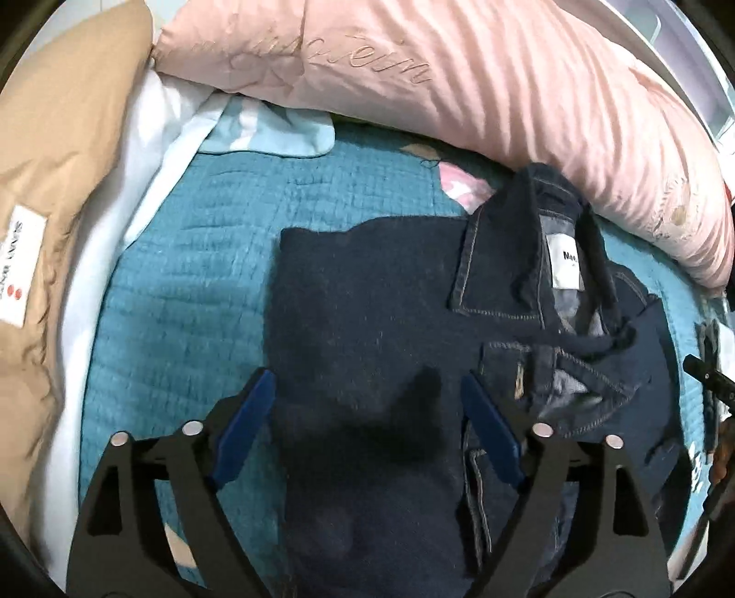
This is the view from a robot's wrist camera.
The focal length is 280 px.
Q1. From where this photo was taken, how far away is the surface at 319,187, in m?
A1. The camera is 0.199 m from the surface at 319,187.

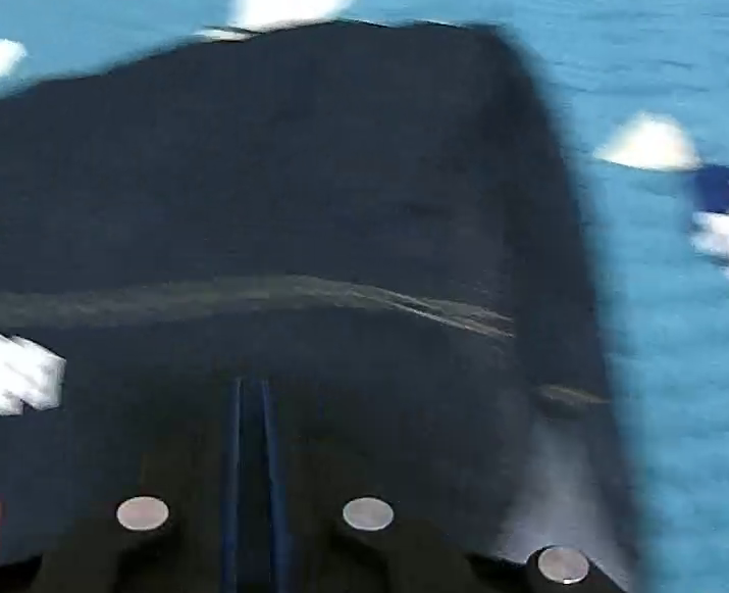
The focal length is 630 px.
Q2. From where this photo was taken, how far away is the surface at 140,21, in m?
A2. The camera is 0.356 m from the surface at 140,21.

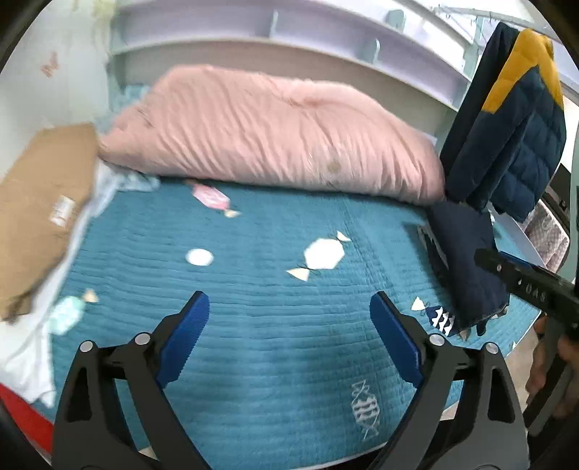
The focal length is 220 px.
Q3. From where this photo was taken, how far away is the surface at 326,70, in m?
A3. The camera is 0.746 m from the surface at 326,70.

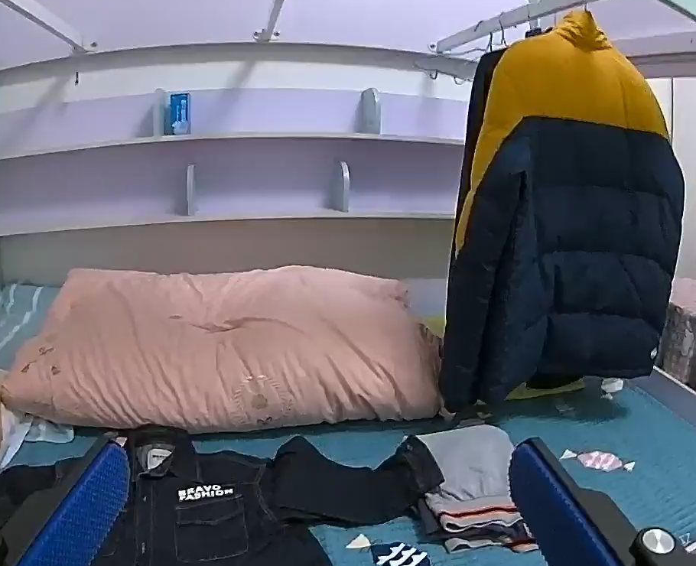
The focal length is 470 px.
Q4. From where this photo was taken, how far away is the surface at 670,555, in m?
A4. The camera is 0.062 m from the surface at 670,555.

